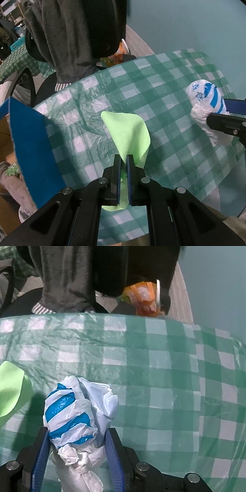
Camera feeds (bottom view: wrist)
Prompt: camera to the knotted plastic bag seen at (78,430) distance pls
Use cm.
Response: Around 10.1 cm

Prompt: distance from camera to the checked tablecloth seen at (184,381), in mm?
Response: Around 259 mm

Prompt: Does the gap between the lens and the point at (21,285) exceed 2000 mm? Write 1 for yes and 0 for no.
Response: 0

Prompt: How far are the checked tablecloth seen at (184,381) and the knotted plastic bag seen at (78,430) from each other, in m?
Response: Around 0.200 m

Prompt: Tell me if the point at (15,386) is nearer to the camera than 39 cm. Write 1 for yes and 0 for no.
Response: 1

